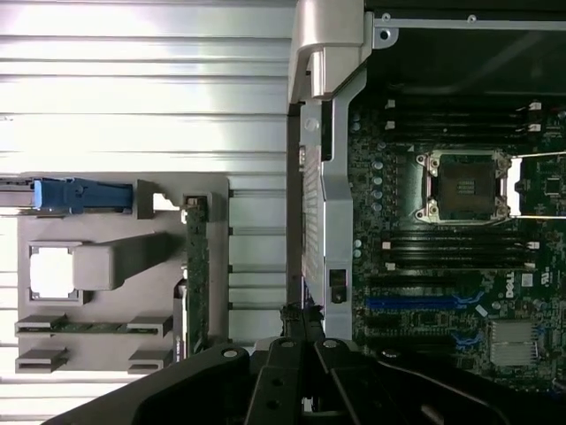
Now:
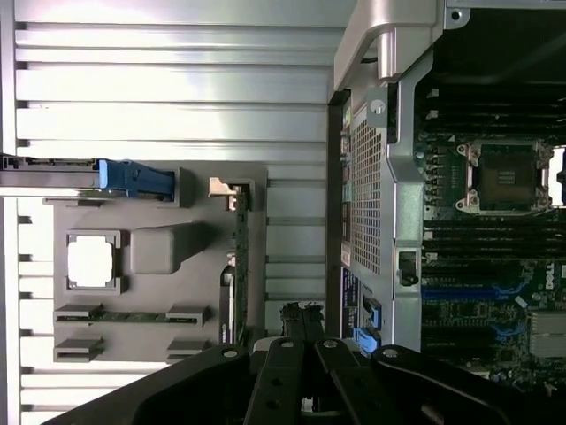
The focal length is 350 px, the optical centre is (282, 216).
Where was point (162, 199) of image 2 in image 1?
[121, 211]
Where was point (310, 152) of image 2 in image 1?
[272, 163]
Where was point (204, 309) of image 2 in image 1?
[167, 319]
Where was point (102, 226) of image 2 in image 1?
[64, 237]
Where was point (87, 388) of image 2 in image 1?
[50, 397]
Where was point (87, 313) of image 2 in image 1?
[48, 324]
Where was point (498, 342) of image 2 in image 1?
[459, 350]
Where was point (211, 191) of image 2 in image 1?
[155, 207]
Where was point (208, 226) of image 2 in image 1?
[171, 236]
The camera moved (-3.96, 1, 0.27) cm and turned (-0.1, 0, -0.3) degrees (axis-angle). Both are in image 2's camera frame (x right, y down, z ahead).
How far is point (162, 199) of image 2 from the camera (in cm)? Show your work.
Match in image 1: (121, 211)
Lens distortion: small
Corrected for the turn = (121, 211) rotated by (0.1, 0, 0.3) degrees = (121, 210)
Parallax in x = 121 - 162 = -41 px
Pixels from centre = 121 - 282 = -161 px
Depth = (focal length * move right - pixels from centre * move ahead) / parallax = (350 * (-3.96) - (-161) * 0.27) / (-41) = (-1386 - (-43.47)) / (-41) = -1342.53 / (-41) = 32.7 cm
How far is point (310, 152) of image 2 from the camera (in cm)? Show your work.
Match in image 1: (272, 163)
Lens distortion: small
Corrected for the turn = (272, 163) rotated by (0.1, 0, 0.3) degrees = (272, 162)
Parallax in x = 272 - 310 = -38 px
Pixels from centre = 272 - 282 = -10 px
Depth = (focal length * move right - pixels from centre * move ahead) / parallax = (350 * (-3.96) - (-10) * 0.27) / (-38) = (-1386 - (-2.7)) / (-38) = -1383.3 / (-38) = 36.4 cm
